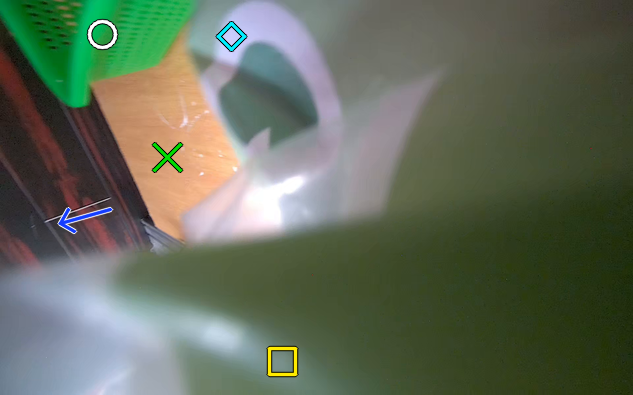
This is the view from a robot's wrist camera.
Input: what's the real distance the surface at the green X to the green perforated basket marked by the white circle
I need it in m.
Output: 0.256 m.
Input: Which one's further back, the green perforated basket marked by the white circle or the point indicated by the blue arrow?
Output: The point indicated by the blue arrow.
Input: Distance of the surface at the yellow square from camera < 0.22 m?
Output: Yes.
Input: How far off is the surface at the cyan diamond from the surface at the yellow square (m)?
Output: 0.219 m.
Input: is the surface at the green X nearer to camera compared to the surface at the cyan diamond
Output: No.
